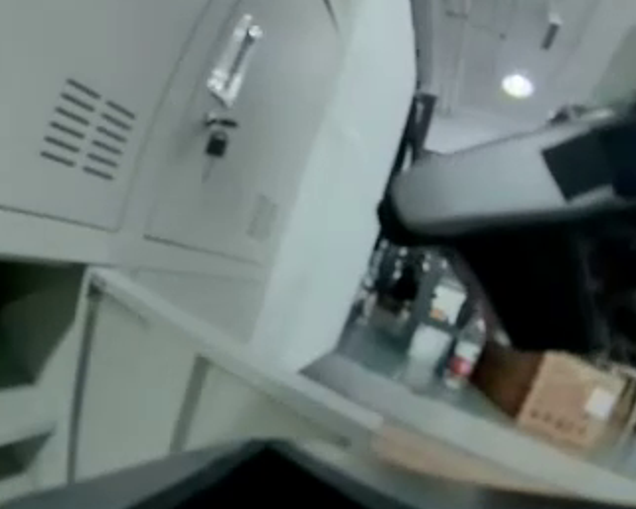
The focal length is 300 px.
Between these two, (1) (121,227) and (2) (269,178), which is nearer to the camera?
(1) (121,227)

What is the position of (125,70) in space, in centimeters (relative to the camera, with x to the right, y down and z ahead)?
(-14.7, -15.6, 19.4)

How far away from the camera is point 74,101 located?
0.165m

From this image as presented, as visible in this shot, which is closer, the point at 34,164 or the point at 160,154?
the point at 34,164

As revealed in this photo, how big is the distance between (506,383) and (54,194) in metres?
1.408

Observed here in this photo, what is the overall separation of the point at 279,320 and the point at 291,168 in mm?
299

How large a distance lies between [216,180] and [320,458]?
323 millimetres

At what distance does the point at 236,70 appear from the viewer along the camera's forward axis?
30.9 cm

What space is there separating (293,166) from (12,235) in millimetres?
415

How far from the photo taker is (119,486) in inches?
1.95

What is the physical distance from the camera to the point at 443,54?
4.929 metres

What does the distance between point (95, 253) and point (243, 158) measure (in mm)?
222

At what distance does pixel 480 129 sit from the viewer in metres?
6.228

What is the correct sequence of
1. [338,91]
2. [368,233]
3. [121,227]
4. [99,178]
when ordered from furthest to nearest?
[368,233]
[338,91]
[121,227]
[99,178]

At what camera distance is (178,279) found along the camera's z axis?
0.327 meters

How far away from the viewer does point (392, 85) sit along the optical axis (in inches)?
30.65

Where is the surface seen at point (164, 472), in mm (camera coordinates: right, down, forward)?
(-42, 61, 63)

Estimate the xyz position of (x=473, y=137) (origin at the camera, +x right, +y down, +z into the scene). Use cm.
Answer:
(344.0, -262.3, 628.0)

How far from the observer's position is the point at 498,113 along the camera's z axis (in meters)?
6.060

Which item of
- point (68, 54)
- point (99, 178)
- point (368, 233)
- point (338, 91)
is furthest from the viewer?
point (368, 233)

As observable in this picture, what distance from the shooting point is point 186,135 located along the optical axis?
277 mm

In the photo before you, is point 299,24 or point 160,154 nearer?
point 160,154

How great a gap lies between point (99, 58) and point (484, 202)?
26.2cm
